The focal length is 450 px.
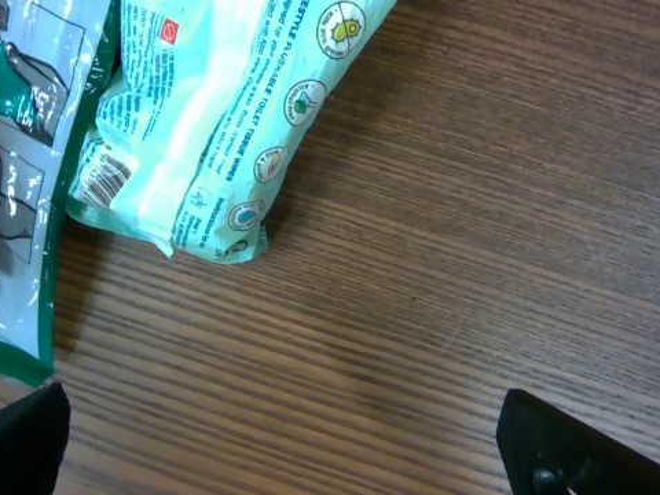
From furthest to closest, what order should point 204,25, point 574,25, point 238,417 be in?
point 238,417 → point 574,25 → point 204,25

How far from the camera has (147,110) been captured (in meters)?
0.128

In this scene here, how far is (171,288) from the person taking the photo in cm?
17.9

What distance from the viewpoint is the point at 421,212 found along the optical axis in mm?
158

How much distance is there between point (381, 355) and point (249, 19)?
0.426ft

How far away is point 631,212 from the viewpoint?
153 millimetres

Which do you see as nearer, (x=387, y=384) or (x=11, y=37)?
(x=11, y=37)

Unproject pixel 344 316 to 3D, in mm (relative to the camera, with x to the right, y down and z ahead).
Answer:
(5, 27, 176)

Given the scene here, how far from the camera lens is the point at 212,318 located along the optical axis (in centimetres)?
18.2

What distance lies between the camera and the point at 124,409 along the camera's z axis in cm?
20.5

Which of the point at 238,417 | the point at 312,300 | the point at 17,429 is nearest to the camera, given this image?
the point at 17,429

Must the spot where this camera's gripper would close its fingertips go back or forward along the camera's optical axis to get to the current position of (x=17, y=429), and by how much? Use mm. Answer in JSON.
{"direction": "back", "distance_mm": 23}

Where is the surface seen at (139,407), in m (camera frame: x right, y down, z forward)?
(-0.091, 0.077, 0.204)

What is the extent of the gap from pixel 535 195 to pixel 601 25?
51mm

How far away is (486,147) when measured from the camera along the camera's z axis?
0.149 m

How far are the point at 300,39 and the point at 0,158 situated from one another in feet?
0.364

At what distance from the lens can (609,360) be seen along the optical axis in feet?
0.568

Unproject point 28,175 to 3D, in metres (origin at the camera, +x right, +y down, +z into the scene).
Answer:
(-0.100, -0.024, 0.138)

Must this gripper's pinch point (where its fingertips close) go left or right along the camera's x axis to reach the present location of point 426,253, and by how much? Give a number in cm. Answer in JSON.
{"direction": "right", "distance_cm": 4.4}

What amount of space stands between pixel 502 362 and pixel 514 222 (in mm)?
56

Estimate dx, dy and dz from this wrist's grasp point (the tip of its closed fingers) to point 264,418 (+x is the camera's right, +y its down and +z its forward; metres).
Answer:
(-0.019, 0.043, 0.105)

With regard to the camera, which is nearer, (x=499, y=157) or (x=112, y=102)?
(x=112, y=102)

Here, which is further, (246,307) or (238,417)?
(238,417)

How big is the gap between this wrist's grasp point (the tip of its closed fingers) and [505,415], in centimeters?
4.7

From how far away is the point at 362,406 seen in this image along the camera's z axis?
0.191 meters

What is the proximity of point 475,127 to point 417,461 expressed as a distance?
0.466ft
